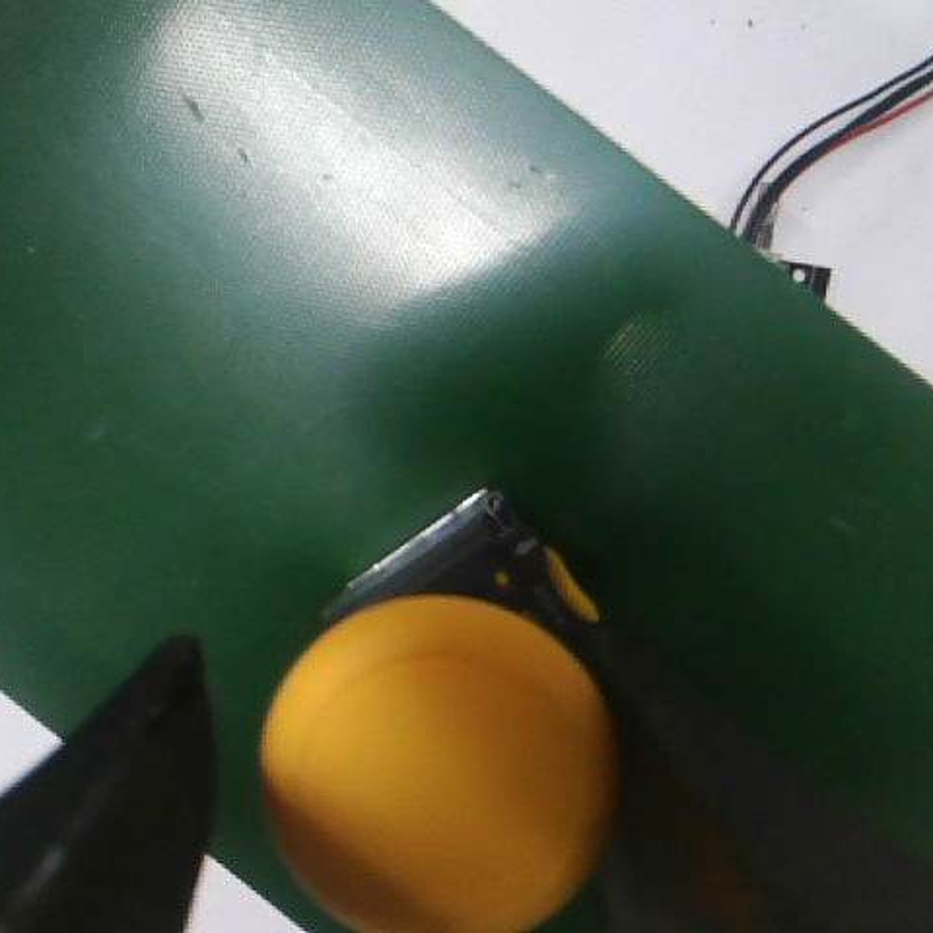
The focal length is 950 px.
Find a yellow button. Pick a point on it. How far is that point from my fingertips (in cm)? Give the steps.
Where the fingertips would meet: at (413, 706), depth ≈ 11.7 cm
Yellow button: at (440, 743), depth ≈ 10.4 cm
Forward = object depth - fingertip depth = 10.4 - 11.7 = -1.3 cm
Right of the fingertips ≈ 0.3 cm
Down from the fingertips ≈ 0.1 cm
Straight-line distance = √(forward² + right² + down²) = √((-1.3)² + 0.3² + 0.1²) = 1.3 cm
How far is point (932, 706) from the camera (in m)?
0.166
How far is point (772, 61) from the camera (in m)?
0.219
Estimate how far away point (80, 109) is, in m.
0.168
